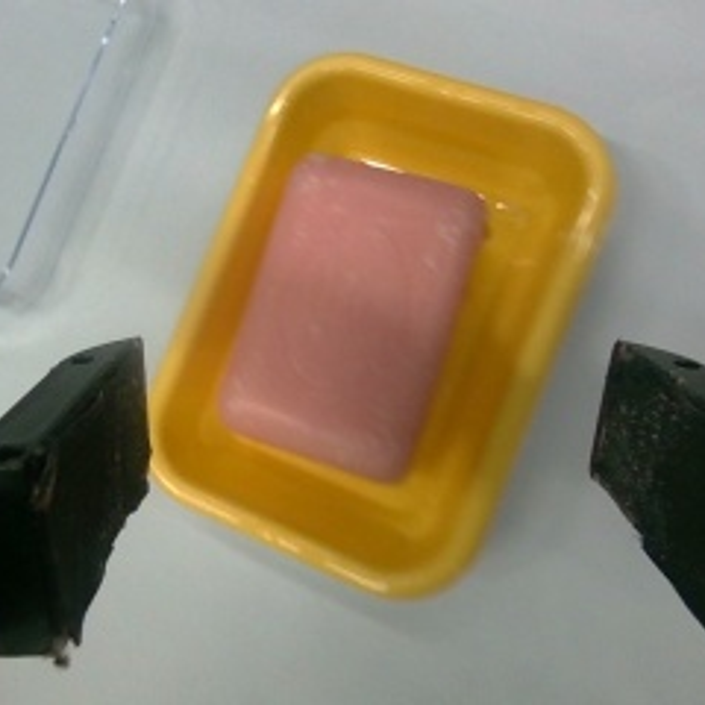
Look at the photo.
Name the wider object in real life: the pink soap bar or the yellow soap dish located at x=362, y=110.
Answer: the yellow soap dish
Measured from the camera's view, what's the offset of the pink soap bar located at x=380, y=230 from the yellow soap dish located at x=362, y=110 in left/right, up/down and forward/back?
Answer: 0.003 metres to the right, 0.038 metres down and 0.020 metres back
